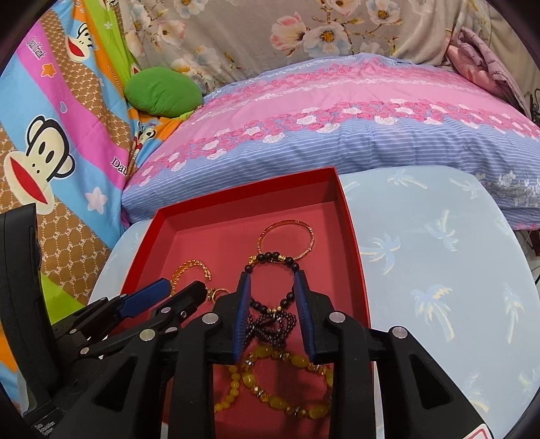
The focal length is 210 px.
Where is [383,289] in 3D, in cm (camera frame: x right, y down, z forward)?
(9.4, 5.3, 15.3)

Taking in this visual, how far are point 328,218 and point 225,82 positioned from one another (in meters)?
1.006

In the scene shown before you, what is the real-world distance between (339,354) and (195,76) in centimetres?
111.4

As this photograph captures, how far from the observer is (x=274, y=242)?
22.6 centimetres

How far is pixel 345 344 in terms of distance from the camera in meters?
0.064

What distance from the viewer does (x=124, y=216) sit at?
0.421 meters

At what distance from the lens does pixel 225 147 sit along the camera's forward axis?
0.360 metres

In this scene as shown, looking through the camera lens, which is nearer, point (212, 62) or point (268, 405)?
point (268, 405)

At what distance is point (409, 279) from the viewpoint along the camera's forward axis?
0.148 meters

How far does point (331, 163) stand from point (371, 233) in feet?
0.445

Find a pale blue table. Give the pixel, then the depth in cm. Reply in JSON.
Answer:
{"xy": [439, 270], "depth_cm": 14.0}

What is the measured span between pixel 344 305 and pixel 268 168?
0.225 meters

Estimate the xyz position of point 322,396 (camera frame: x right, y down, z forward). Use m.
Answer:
(0.038, 0.124, 0.112)

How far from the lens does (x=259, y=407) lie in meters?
0.118

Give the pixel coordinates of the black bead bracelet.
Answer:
(270, 257)

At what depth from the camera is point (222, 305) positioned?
9.0 centimetres

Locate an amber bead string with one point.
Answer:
(270, 385)

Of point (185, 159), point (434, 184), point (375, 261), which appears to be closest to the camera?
point (375, 261)

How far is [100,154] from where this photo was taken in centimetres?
36.4

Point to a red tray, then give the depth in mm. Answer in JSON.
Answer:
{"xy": [351, 230], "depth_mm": 148}
